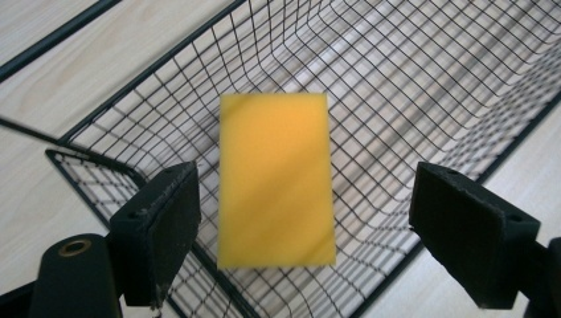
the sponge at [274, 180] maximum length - 10.5 centimetres.
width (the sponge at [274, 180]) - 6.7 centimetres.
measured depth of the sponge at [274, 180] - 17.3 centimetres.
